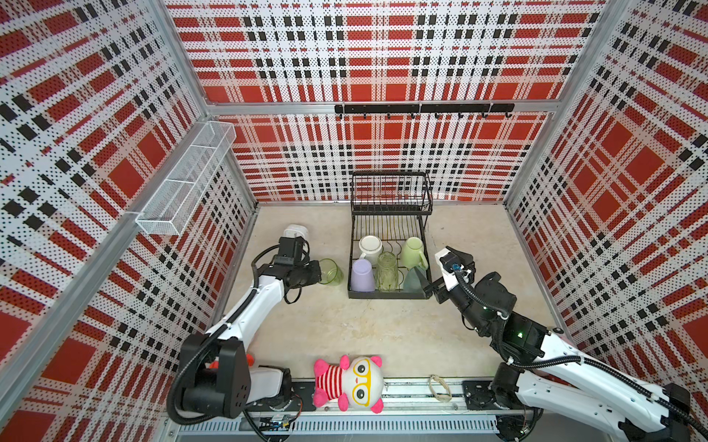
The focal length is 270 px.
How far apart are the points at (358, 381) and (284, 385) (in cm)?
18.7
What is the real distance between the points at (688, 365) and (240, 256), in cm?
131.4
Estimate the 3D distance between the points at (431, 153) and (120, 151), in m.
0.966
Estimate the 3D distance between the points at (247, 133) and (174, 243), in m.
0.469
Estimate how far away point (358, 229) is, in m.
1.108
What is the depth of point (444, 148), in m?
1.081
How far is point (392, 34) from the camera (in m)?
0.764
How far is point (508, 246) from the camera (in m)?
1.076
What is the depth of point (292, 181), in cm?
120.8
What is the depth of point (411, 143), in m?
1.060
